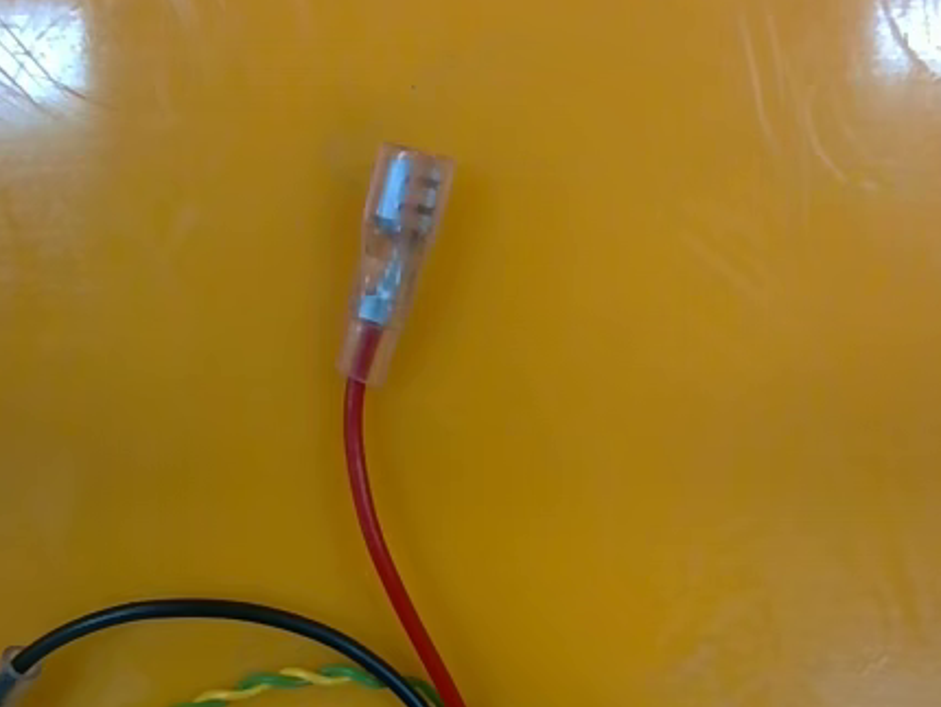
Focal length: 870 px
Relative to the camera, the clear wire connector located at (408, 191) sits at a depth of 8.4 centimetres.
